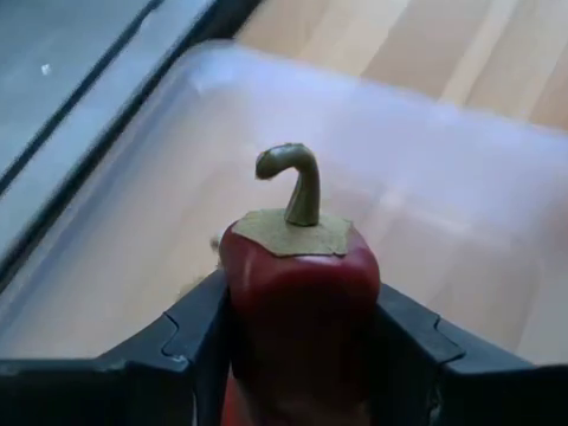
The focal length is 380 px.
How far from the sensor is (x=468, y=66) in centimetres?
23.1

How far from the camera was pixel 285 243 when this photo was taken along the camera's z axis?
0.279 ft

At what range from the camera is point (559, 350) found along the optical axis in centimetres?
16.4

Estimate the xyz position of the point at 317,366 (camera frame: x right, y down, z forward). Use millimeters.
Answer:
(7, 34, 84)

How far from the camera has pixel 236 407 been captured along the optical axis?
0.10m

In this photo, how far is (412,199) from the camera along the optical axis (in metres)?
0.20

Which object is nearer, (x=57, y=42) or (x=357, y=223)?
(x=357, y=223)

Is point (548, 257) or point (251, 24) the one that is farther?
point (251, 24)

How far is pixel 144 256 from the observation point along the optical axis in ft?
0.69

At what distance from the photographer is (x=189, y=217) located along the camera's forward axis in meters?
0.22

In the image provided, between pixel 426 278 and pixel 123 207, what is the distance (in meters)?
0.17

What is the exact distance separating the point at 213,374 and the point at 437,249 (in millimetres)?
149

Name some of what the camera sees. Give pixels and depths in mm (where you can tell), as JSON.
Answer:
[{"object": "green stem", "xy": [299, 188]}, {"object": "dark red chili pepper", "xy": [299, 295], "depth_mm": 78}]

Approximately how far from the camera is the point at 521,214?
0.19 m

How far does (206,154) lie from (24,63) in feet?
6.03

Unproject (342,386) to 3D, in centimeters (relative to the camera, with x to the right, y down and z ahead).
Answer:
(1.3, 3.9, 8.7)

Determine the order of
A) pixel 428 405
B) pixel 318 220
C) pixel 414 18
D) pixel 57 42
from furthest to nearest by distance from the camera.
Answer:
1. pixel 57 42
2. pixel 414 18
3. pixel 318 220
4. pixel 428 405

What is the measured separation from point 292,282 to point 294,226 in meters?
0.02
